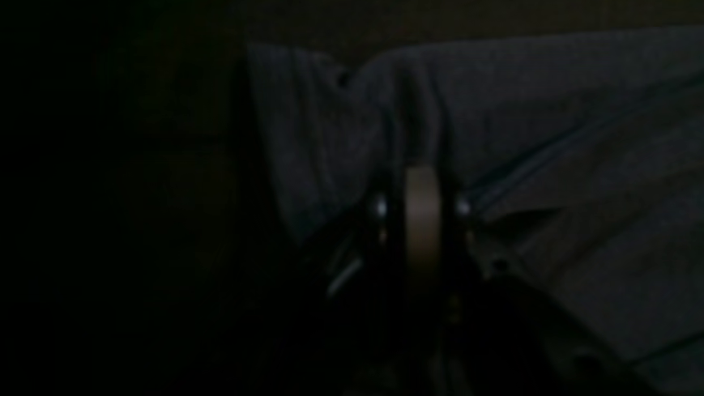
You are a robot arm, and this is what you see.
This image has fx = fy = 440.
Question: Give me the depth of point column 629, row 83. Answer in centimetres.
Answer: ~20.4 cm

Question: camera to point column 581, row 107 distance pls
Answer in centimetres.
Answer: ~20.0 cm

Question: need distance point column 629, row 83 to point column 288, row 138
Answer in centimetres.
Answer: ~16.8 cm

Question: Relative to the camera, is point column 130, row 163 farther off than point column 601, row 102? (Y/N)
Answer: N

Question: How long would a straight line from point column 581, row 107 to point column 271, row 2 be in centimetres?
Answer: ~14.4 cm

